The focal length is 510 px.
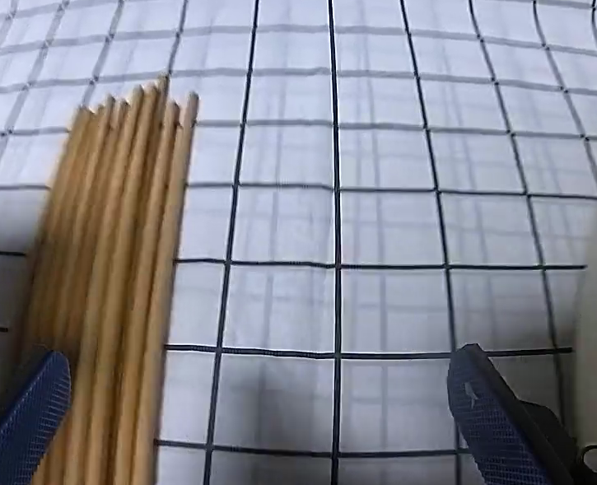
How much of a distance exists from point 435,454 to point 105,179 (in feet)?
0.629

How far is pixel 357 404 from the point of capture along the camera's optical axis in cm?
18.5

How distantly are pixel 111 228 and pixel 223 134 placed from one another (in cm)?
7.3

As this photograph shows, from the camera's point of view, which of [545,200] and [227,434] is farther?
[545,200]

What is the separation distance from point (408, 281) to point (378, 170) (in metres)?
0.058

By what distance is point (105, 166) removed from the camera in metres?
0.236

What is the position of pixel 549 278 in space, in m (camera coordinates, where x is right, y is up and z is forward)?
(0.113, -0.017, 0.208)

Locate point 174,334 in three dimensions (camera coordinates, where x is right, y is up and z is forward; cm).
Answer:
(-5.0, -3.8, 19.9)

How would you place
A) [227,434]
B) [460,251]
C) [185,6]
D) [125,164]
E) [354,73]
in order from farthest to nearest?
[185,6] > [354,73] > [125,164] > [460,251] > [227,434]

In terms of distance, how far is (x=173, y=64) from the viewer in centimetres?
27.6

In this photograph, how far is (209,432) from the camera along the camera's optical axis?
0.589 feet

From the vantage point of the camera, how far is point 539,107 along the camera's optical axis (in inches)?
10.15

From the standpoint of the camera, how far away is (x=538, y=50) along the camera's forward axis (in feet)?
0.924

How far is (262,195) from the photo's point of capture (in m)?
0.230

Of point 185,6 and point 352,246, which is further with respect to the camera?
point 185,6

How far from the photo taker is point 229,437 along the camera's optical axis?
17.9cm

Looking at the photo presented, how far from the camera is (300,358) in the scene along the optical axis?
0.637 feet

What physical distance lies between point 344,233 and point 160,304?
84mm

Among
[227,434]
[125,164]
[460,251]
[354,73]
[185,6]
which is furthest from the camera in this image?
[185,6]

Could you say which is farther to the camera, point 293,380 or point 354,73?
point 354,73

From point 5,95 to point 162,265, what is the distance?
173 mm

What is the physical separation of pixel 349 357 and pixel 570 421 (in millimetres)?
98

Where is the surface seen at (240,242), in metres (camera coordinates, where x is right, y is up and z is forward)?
(-0.025, 0.000, 0.219)
